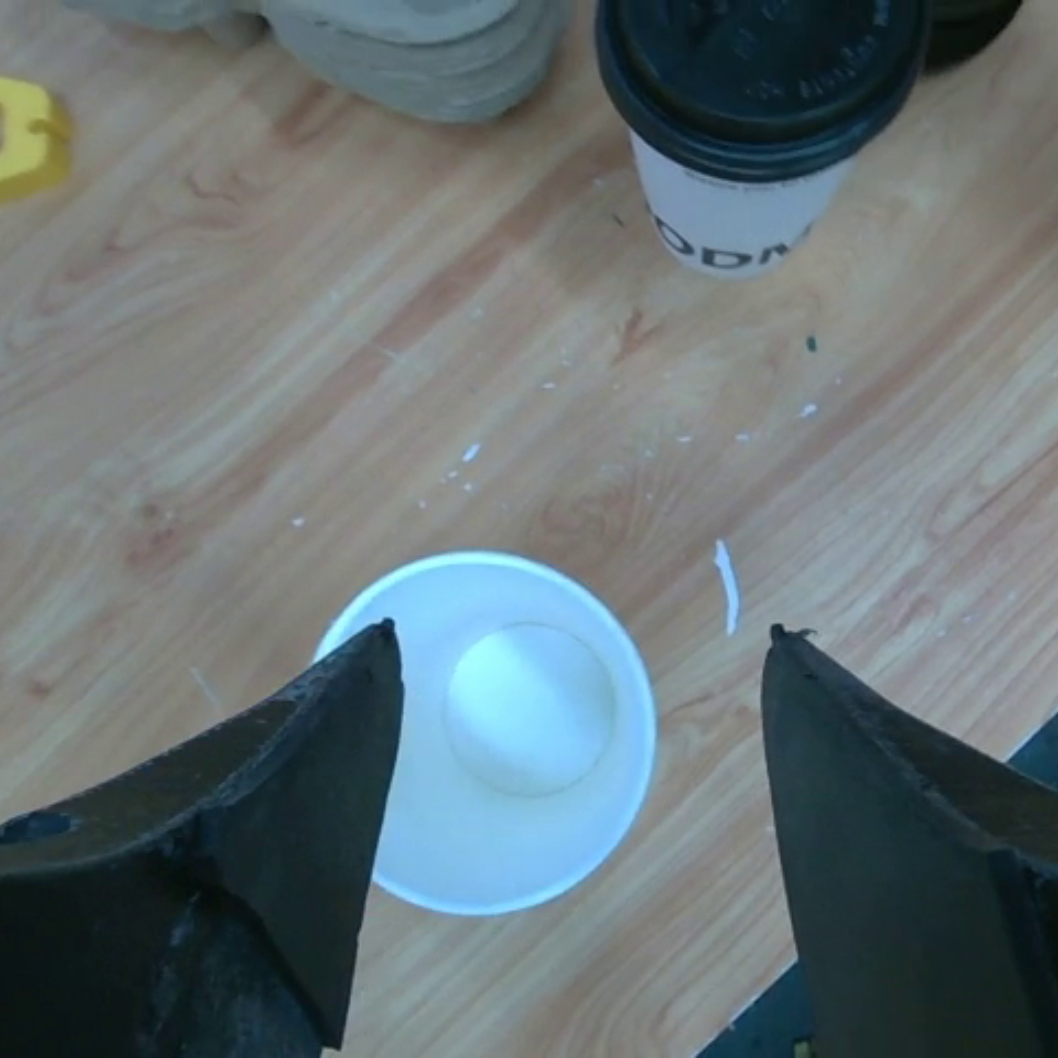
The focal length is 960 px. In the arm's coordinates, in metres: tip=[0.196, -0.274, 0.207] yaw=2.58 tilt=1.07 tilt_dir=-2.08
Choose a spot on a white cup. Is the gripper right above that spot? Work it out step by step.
White cup: at (732, 225)
Going straight down, the gripper lands at: (625, 679)
Offset right in the image: about 0.035 m
Offset up in the image: about 0.140 m
Image right, in the arm's axes = (cos(yaw), sin(yaw)) = (cos(2.58), sin(2.58)) = (-0.846, 0.533)
Image up, in the arm's axes = (-sin(yaw), cos(yaw)) = (-0.533, -0.846)
Move = offset right * image right + offset up * image up = 0.035 * (-0.846, 0.533) + 0.140 * (-0.533, -0.846) = (-0.104, -0.100) m
New position = tip + move = (0.196, -0.274) + (-0.104, -0.100) = (0.092, -0.374) m
Distance to move = sqrt((-0.104)^2 + (-0.100)^2) = 0.144 m
Lined up (within 0.02 m)? 0.144 >= 0.02, so no
